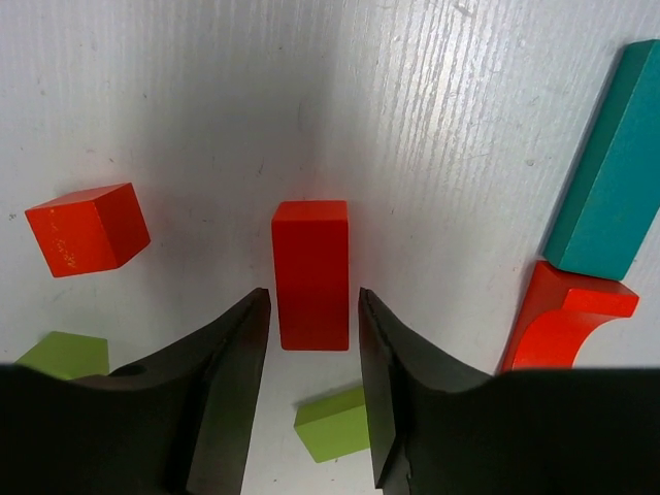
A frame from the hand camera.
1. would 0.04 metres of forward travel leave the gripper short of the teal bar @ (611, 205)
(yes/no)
no
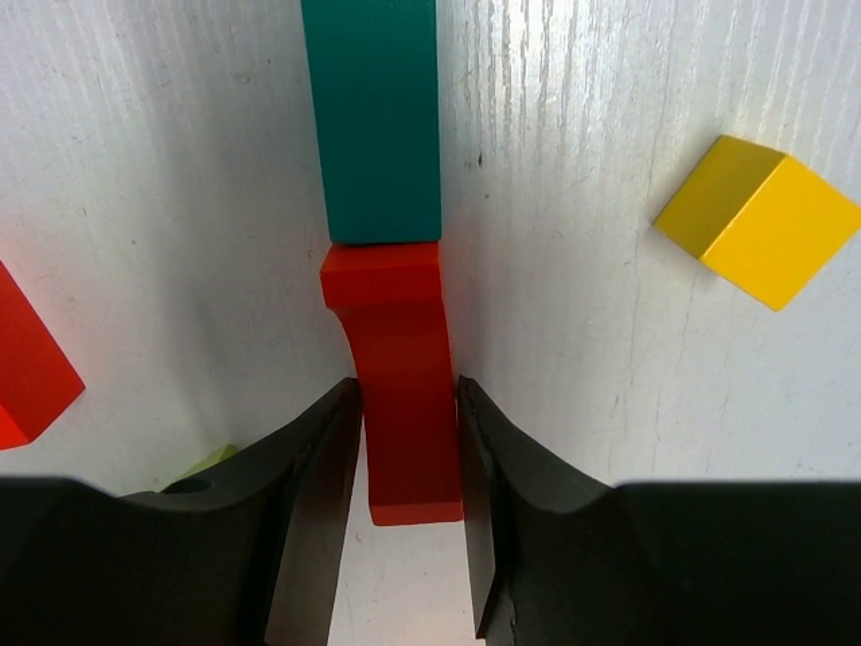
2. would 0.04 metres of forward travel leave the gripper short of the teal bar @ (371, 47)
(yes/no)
no
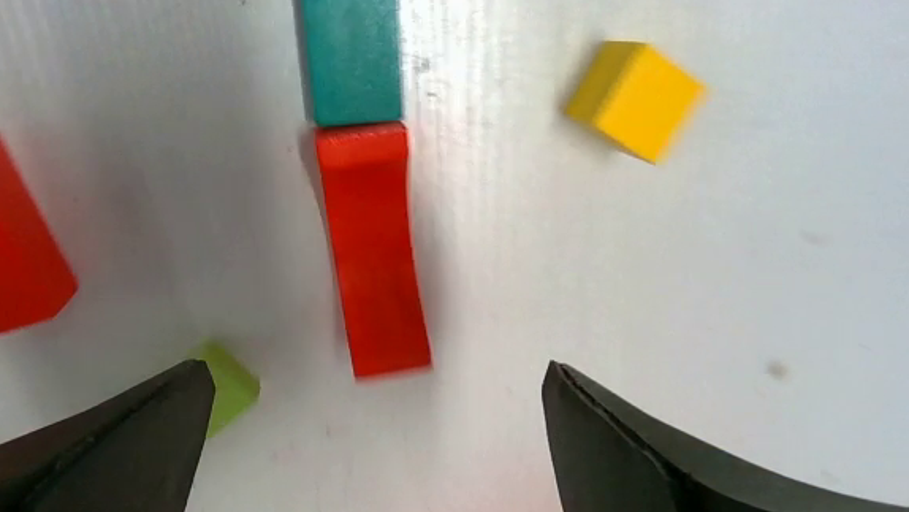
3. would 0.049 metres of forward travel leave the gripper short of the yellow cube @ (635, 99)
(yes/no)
yes
